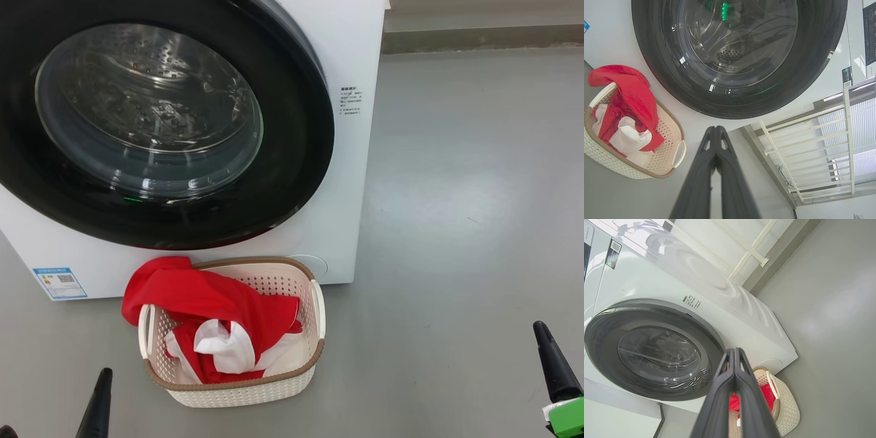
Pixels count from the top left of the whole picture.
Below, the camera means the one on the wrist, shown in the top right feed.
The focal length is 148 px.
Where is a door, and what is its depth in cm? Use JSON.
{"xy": [825, 61], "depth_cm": 34.7}
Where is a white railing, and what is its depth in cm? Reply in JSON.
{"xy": [850, 147], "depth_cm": 166.2}
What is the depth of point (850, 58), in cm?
38.3
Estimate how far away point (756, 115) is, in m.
0.468
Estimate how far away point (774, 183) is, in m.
2.110
